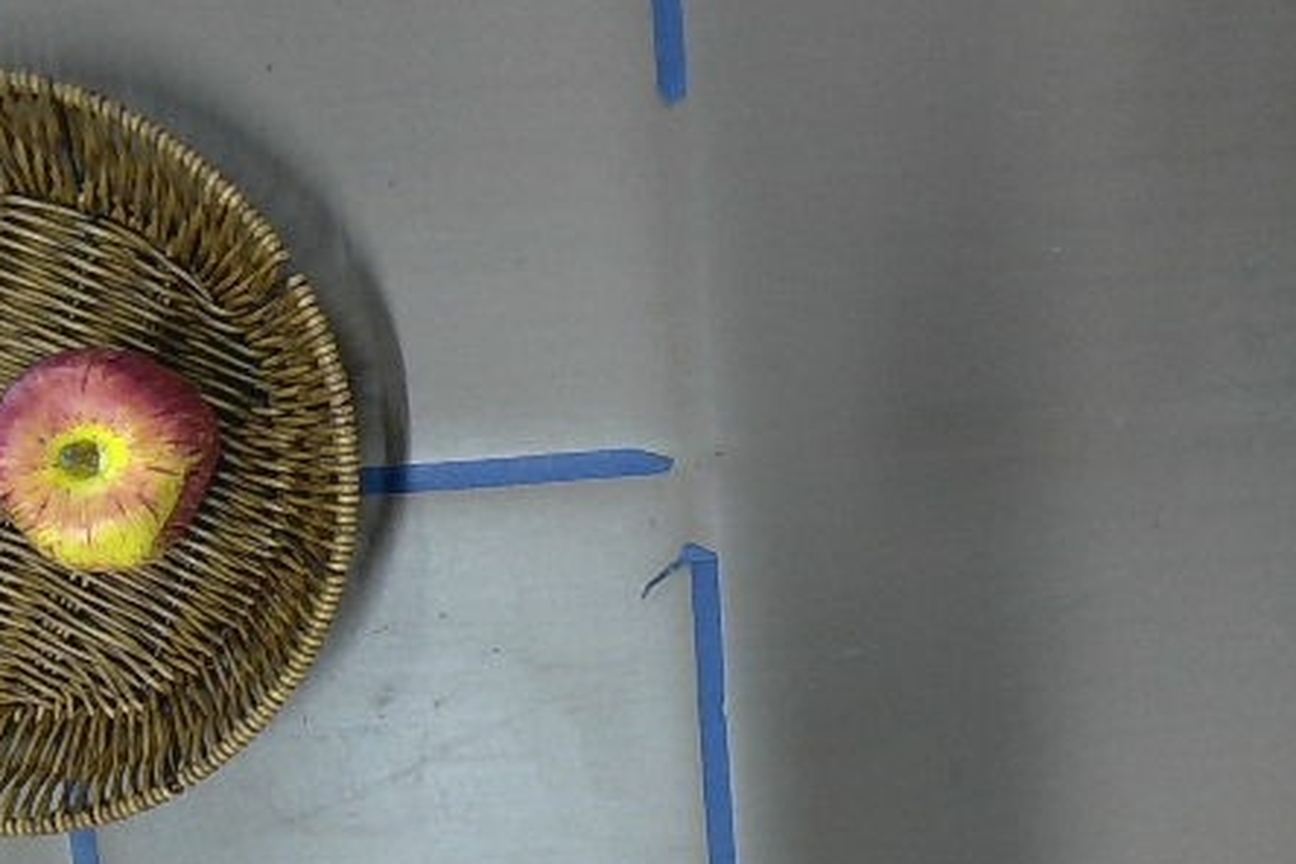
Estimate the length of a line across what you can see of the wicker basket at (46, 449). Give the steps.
Physical span ≈ 25.0 cm
Edge pixels: (46, 83), (46, 830)
Span in pixels = 830 - 83 = 747 px
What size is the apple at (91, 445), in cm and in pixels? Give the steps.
Physical span ≈ 6.7 cm
Edge pixels: (21, 375), (180, 534)
Span in pixels = √((180 - 21)² + (534 - 375)²) = 225 px
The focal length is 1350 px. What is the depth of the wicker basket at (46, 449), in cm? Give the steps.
Distance from the camera = focal length · physical span / span in pixels = 1350 · 25.0 / 747 = 45.2 cm
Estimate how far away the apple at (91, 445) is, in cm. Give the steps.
Distance from the camera = focal length · physical span / span in pixels = 1350 · 6.7 / 225 = 40.2 cm
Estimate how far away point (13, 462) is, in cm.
41.5
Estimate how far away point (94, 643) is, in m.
0.493
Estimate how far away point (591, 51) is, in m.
0.461
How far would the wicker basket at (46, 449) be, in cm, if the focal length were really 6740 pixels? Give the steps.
Distance from the camera = focal length · physical span / span in pixels = 6740 · 25.0 / 747 = 225.6 cm
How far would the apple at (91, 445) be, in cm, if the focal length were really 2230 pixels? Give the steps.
Distance from the camera = focal length · physical span / span in pixels = 2230 · 6.7 / 225 = 66.4 cm
